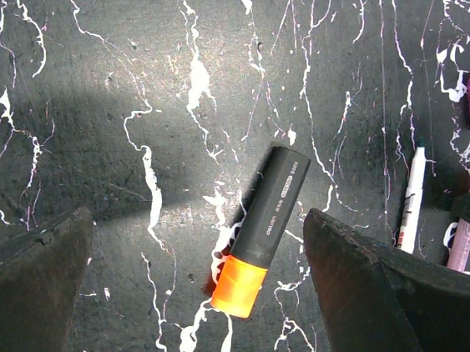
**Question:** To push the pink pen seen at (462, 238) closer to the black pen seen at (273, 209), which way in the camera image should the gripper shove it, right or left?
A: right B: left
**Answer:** B: left

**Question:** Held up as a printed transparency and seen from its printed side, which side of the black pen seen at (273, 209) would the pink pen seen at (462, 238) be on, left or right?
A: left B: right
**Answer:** B: right

